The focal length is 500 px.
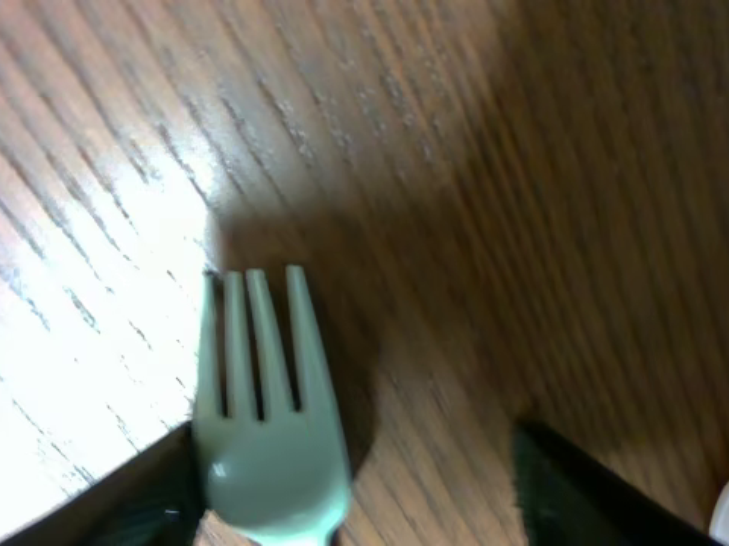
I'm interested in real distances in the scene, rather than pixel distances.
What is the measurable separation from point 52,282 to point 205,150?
0.036m

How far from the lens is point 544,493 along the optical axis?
81 millimetres

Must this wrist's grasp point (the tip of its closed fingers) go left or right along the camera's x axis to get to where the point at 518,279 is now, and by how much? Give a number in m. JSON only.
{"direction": "right", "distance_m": 0.029}

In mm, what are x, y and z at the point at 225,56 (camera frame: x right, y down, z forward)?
(-20, -32, 72)

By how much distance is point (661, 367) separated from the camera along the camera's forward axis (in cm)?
9.1

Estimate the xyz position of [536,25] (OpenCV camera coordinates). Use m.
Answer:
(0.025, -0.036, 0.071)

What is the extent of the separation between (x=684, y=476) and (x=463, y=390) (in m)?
0.051

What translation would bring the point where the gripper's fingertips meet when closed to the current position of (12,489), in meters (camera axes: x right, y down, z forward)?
(-0.070, 0.011, 0.004)

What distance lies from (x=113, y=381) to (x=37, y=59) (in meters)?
0.055

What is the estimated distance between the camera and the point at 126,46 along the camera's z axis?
71 millimetres

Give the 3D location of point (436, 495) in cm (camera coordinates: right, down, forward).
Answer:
(1.5, 4.6, 10.1)

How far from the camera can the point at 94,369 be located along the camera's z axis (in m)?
0.090

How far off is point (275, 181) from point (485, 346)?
47mm

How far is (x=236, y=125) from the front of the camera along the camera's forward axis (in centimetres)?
7.5

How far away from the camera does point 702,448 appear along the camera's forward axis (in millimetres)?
98

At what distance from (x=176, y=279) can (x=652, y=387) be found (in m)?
0.089

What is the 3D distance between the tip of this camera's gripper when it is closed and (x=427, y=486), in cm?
1.9

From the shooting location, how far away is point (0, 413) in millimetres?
93

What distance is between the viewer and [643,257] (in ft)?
0.274

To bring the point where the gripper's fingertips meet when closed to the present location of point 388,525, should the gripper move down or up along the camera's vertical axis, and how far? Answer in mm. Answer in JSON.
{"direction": "down", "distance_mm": 20}

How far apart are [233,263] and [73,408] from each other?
44 mm

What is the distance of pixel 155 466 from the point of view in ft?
0.245
